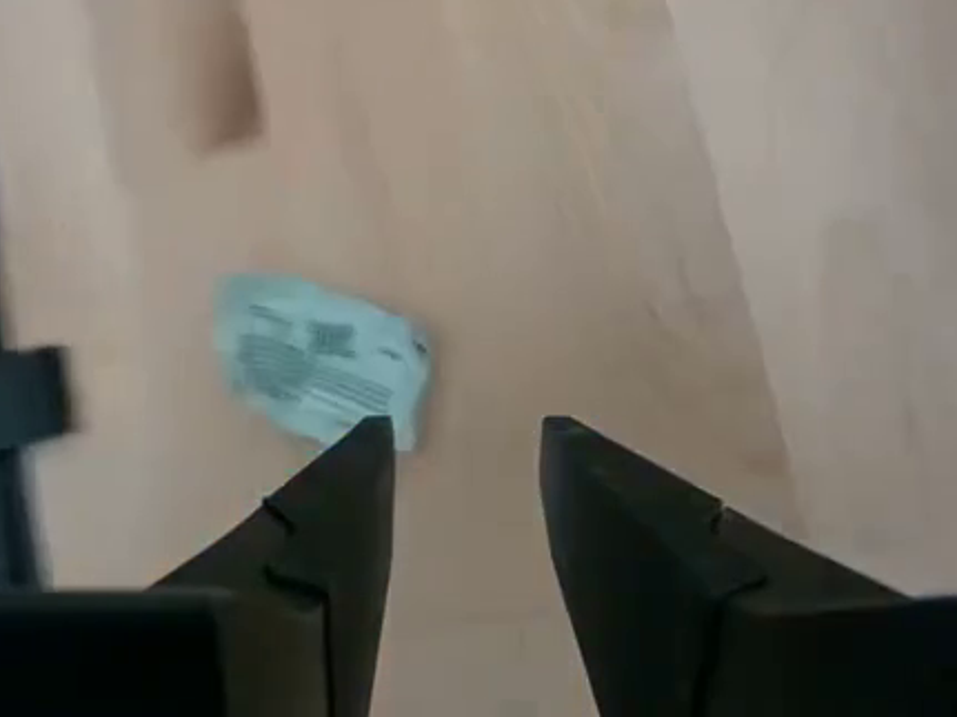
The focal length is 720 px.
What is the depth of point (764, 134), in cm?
13.2
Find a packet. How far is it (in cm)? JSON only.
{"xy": [325, 362], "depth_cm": 16.2}
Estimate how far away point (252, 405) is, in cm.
16.9
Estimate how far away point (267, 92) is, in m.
0.17
